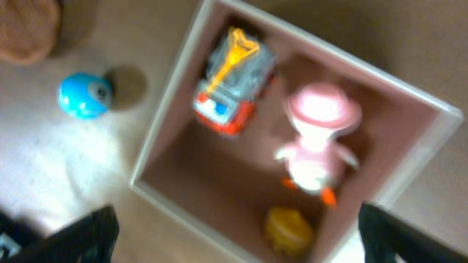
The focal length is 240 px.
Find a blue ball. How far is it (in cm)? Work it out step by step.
Location: (85, 90)
Edges: (79, 118), (90, 75)
Size in pixels = √((90 − 79)² + (118 − 75)²) = 44 px
True size ≈ 5.5 cm
Depth = focal length × true size / size in pixels = 240 × 5.5 / 44 = 30.0 cm
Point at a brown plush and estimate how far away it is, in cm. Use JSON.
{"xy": [30, 17], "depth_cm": 28.7}
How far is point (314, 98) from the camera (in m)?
0.21
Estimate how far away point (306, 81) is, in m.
0.26
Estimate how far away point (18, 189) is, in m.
0.41
